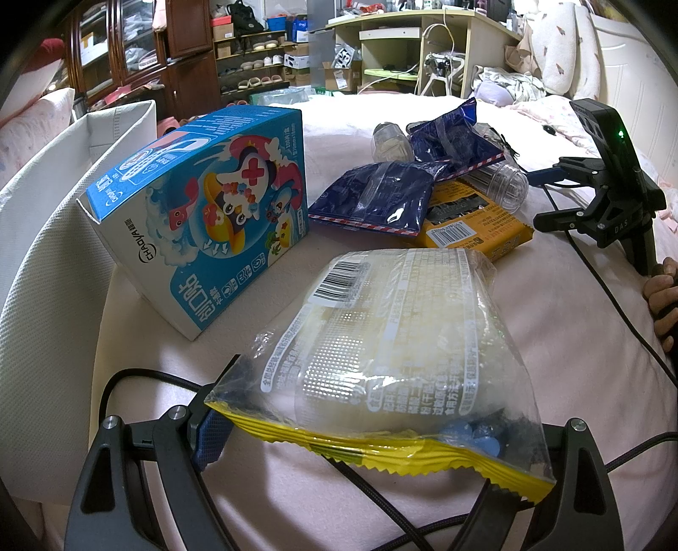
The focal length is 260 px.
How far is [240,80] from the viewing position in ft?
6.950

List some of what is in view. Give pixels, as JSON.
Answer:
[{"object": "blue cartoon box", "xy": [204, 212]}, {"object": "yellow packet", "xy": [475, 229]}, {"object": "white fabric storage bin", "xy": [51, 237]}, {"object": "clear plastic jar", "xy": [504, 182]}, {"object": "yellow-edged clear snack bag", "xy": [394, 352]}]

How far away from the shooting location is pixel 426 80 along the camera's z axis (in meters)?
1.034

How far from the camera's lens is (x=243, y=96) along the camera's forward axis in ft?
7.345

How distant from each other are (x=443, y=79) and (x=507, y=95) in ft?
1.216

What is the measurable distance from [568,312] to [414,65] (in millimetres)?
1788

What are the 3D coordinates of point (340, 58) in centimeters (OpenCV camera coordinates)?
(-1.7, -165.5, 139.8)

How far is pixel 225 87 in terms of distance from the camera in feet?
6.781

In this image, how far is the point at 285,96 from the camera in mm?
1249

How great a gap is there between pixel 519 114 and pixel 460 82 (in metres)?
0.418

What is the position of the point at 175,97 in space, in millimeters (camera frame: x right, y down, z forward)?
(-1648, -1844, 1692)

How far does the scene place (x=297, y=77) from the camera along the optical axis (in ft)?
7.154

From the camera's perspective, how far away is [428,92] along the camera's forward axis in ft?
3.460

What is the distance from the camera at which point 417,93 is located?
3.667ft
